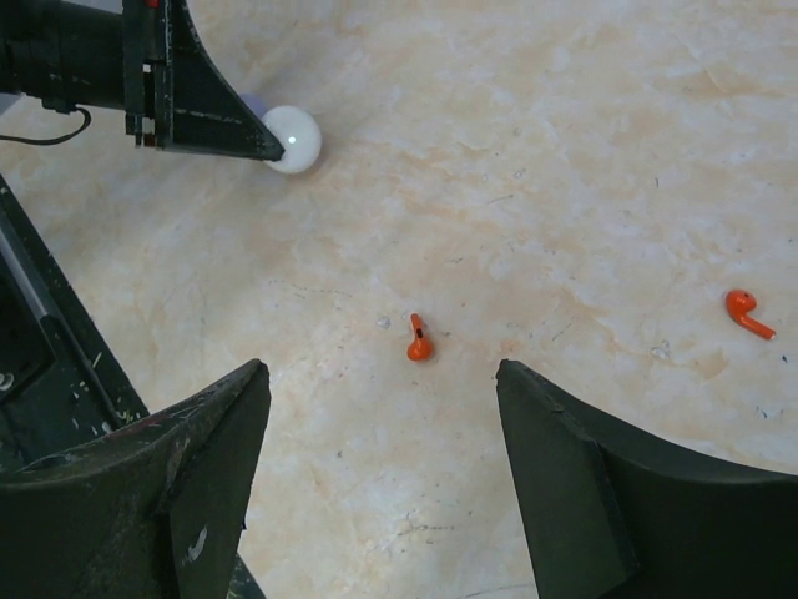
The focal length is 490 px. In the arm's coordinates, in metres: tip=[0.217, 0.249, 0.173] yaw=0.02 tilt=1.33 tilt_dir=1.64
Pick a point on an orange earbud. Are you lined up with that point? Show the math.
Orange earbud: at (741, 302)
Spot straight below the gripper: (448, 451)
Error right in the image ~ 0.172 m
Error up in the image ~ 0.073 m
Image right, in the arm's axes = (cos(yaw), sin(yaw)) = (cos(0.02), sin(0.02)) = (1.000, 0.020)
Image up, in the arm's axes = (-sin(yaw), cos(yaw)) = (-0.020, 1.000)
Move = error right * image right + error up * image up = 0.172 * (1.000, 0.020) + 0.073 * (-0.020, 1.000) = (0.171, 0.076) m
New position = tip + move = (0.217, 0.249) + (0.171, 0.076) = (0.388, 0.325) m
Distance to move = sqrt(0.171**2 + 0.076**2) = 0.187 m
Lined up (within 0.02 m)? 0.187 >= 0.02, so no
